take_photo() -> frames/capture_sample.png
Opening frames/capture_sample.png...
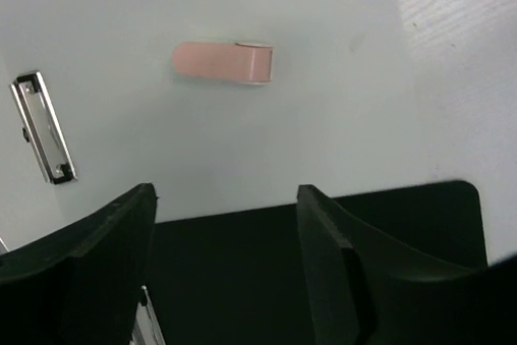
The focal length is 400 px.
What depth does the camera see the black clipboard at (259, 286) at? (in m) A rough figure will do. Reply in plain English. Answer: Its depth is about 0.33m.
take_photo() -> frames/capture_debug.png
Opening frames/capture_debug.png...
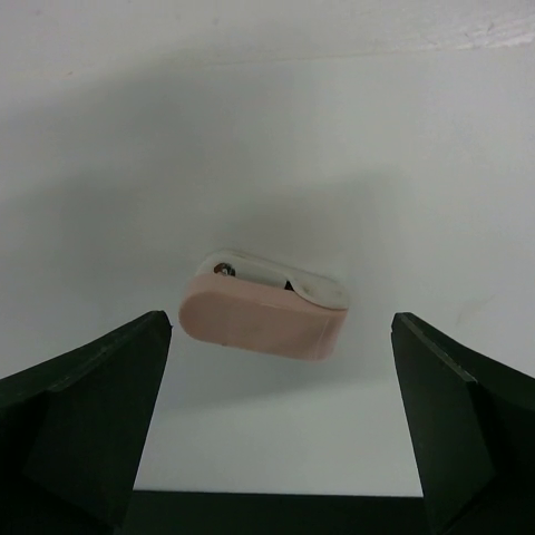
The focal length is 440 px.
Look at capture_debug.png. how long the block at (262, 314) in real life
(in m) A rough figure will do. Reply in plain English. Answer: Probably 0.06m.
